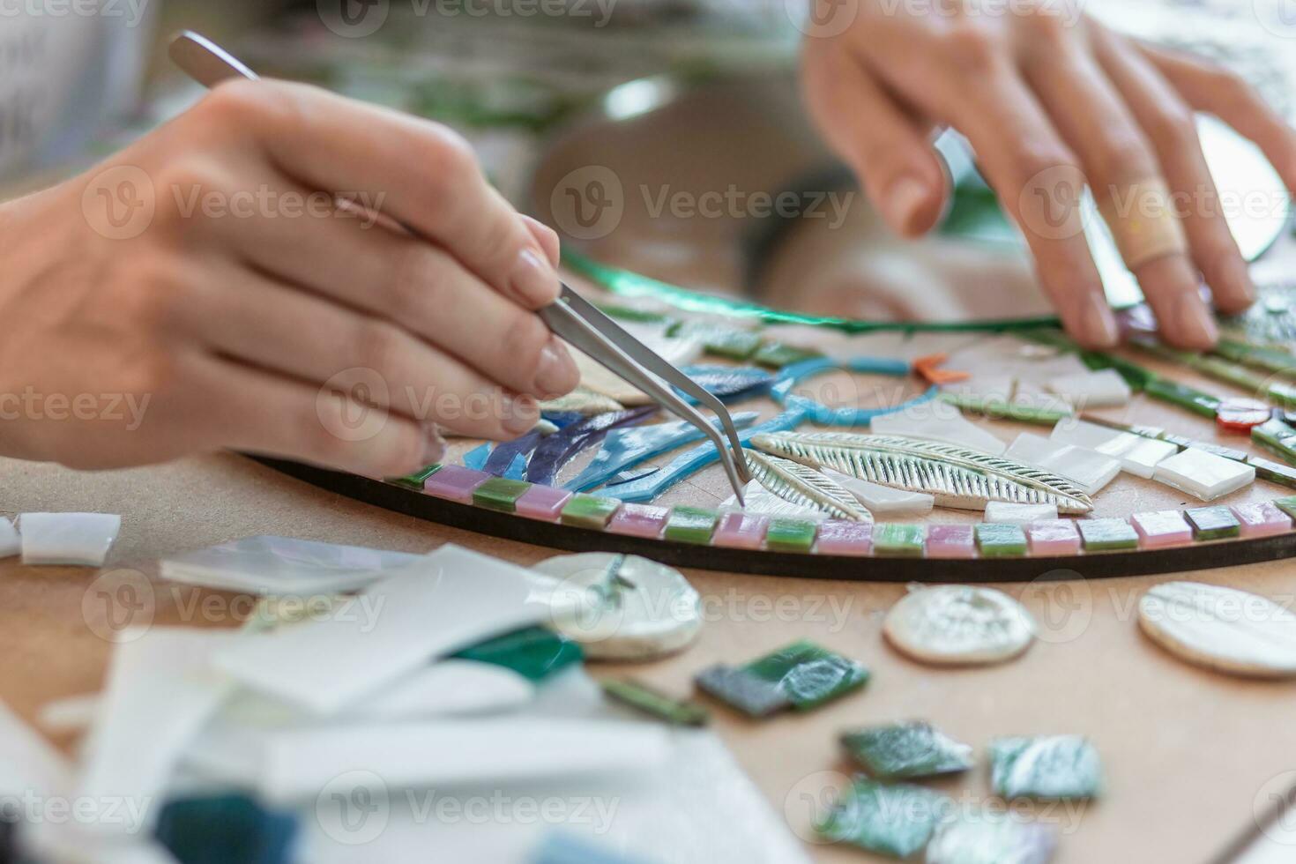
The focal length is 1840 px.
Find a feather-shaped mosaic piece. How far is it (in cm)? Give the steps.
Position in the image: (928, 469)
Endpoints: (752, 438), (1091, 502)
Size in pixels = √((1091 − 752)² + (502 − 438)²) = 345 px
True size ≈ 7.2 cm
Distance = focal length × true size / size in pixels = 1840 × 7.2 / 345 = 38.4 cm
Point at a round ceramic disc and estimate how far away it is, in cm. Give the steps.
Position in the image: (623, 605)
Endpoints: (532, 568), (702, 627)
Size in pixels = √((702 − 532)² + (627 − 568)²) = 180 px
True size ≈ 3.3 cm
Distance = focal length × true size / size in pixels = 1840 × 3.3 / 180 = 33.7 cm
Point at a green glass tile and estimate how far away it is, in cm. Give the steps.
Position in the image: (906, 750)
Endpoints: (841, 744), (971, 756)
Size in pixels = √((971 − 841)² + (756 − 744)²) = 131 px
True size ≈ 2.2 cm
Distance = focal length × true size / size in pixels = 1840 × 2.2 / 131 = 30.9 cm
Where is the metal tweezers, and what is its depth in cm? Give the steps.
Position in the image: (554, 314)
Endpoints: (178, 33), (749, 473)
Size in pixels = √((749 − 178)² + (473 − 33)²) = 721 px
True size ≈ 14.0 cm
Distance = focal length × true size / size in pixels = 1840 × 14.0 / 721 = 35.7 cm
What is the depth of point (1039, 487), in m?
0.376
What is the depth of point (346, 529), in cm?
37.5
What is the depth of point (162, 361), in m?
0.325
